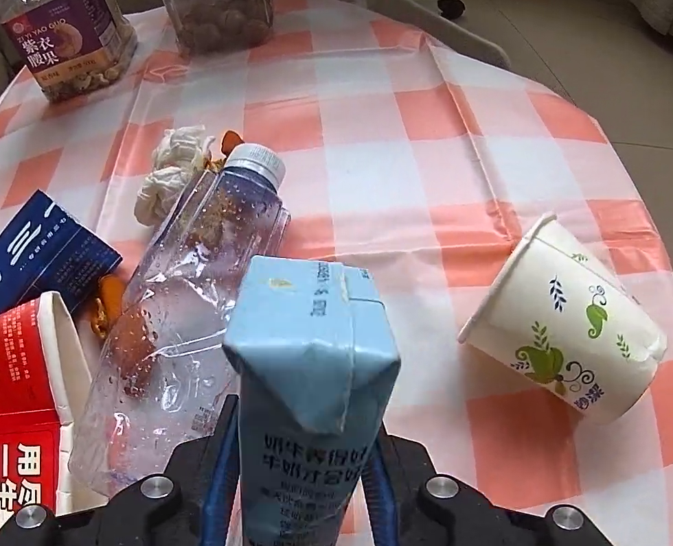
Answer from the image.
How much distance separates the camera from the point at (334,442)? 76 mm
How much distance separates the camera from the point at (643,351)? 136 mm
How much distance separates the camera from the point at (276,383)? 72 mm
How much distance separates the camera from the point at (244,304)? 83 mm
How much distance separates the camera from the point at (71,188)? 270 mm
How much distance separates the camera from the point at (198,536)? 62 mm
